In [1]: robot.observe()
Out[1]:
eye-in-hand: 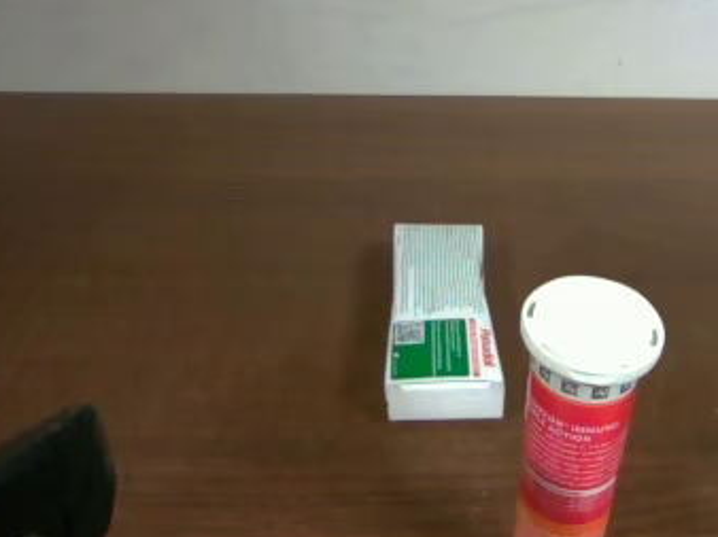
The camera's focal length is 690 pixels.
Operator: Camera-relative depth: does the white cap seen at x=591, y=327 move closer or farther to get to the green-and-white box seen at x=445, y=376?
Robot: Farther
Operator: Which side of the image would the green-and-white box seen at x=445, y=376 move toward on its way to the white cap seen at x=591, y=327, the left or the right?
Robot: Right
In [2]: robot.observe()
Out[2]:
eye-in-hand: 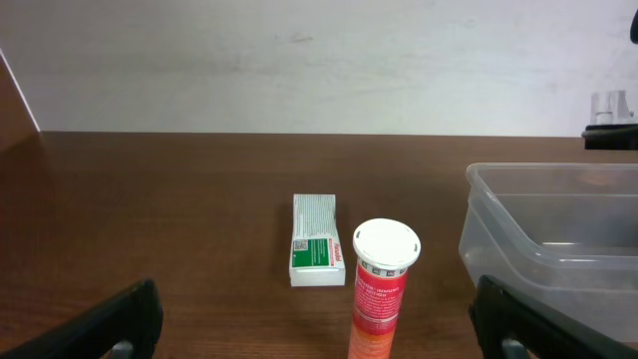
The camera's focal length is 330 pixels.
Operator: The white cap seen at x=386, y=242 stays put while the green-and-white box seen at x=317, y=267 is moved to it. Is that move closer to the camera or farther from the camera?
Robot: Closer
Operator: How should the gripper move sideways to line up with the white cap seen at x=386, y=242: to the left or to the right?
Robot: Right
